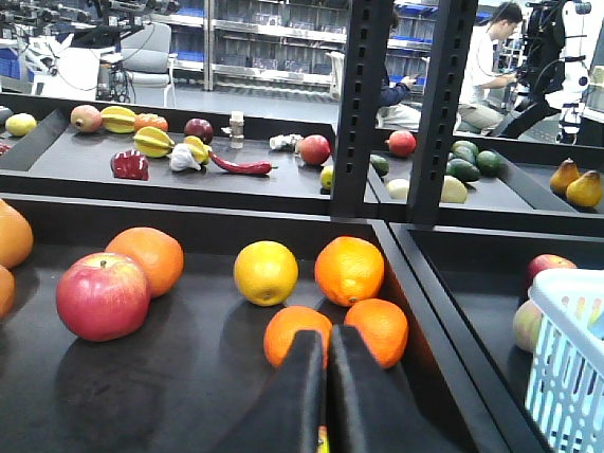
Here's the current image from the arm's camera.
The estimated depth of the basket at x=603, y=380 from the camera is 39.9cm.
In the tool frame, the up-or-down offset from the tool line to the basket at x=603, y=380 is 17.9cm down.
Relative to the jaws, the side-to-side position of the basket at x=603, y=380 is 21.4cm to the right.
